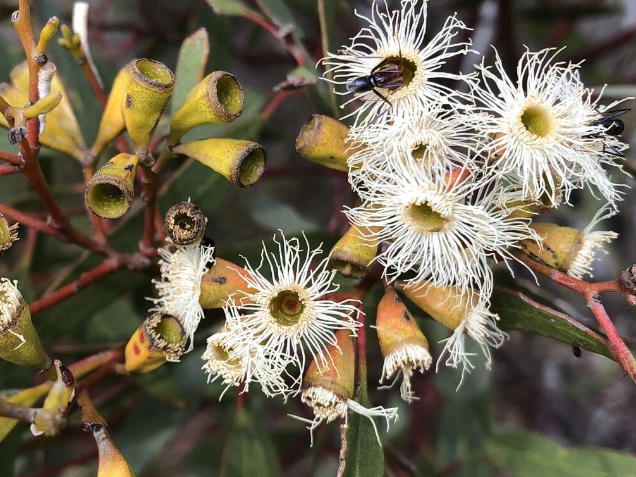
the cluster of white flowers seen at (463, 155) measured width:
39 millimeters
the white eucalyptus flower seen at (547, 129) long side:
27 millimeters
